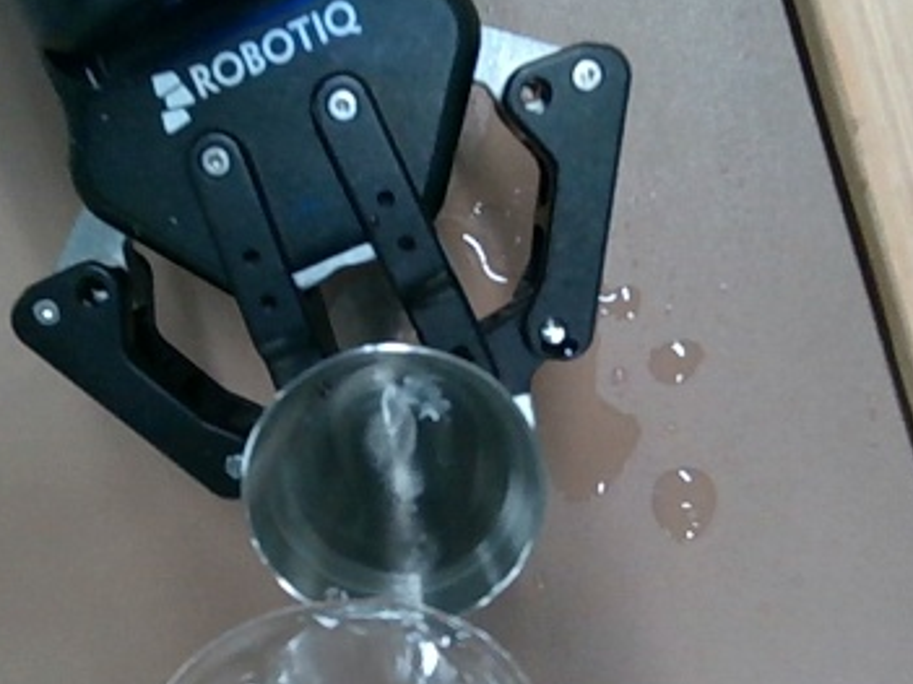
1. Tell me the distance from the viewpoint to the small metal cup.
The small metal cup sits about 15.0 cm away.
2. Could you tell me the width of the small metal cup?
It measures about 4.4 cm.
